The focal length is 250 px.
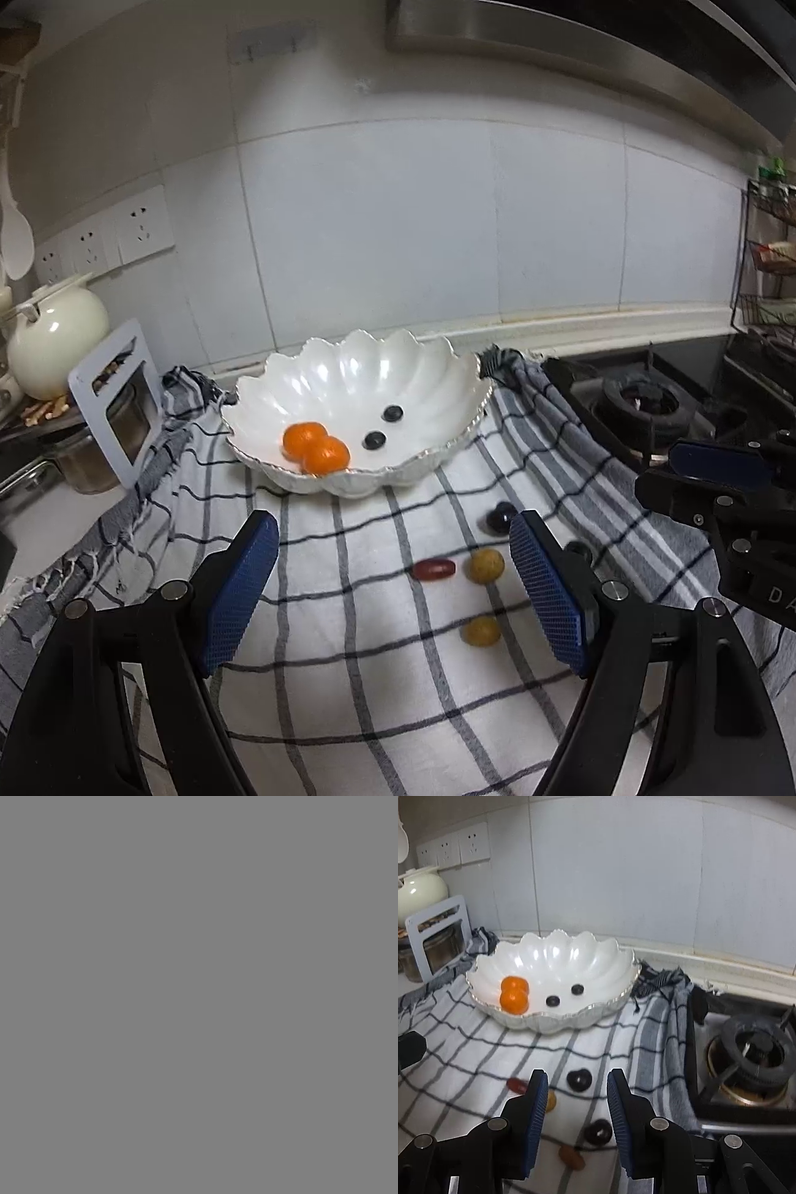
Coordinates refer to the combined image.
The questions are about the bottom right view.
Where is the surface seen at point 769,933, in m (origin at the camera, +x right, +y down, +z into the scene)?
(0.354, -0.128, 0.414)

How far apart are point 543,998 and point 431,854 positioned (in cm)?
50.7

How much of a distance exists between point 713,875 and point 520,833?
1.268ft

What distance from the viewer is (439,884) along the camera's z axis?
0.45 meters

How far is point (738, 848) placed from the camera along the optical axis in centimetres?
34.7

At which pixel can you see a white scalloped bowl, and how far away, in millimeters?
[594, 956], 493 millimeters

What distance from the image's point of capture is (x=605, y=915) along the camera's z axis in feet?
1.62

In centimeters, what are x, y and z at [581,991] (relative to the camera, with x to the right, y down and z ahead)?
(-2.5, -0.6, 41.9)

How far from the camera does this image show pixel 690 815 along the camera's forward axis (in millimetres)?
340

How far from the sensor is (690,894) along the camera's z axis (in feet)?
1.40

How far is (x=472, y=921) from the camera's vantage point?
57.2 centimetres

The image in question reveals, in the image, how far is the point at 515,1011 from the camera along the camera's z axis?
36.0cm

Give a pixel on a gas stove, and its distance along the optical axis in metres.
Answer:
[753,1054], 0.262 metres

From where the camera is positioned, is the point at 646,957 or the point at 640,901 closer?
the point at 640,901

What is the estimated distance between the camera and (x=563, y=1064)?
0.30 m

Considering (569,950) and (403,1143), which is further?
(569,950)

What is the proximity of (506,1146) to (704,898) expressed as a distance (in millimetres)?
485

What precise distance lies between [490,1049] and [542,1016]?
11.0 centimetres

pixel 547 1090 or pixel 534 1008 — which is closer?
pixel 547 1090
